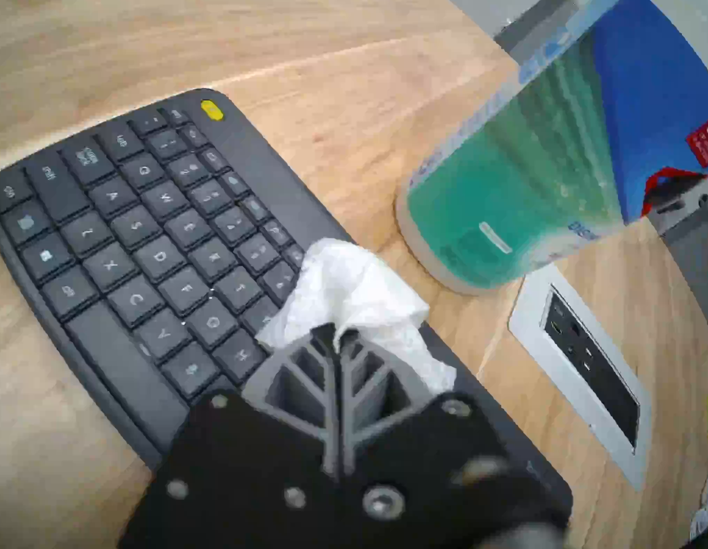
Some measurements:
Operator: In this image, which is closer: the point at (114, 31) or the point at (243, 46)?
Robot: the point at (114, 31)
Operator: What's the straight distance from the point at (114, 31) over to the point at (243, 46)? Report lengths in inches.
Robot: 3.8 inches
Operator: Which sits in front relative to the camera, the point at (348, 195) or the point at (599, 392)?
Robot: the point at (348, 195)
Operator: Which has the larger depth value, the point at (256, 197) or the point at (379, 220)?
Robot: the point at (379, 220)
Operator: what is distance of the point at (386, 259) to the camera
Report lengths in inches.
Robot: 8.7 inches
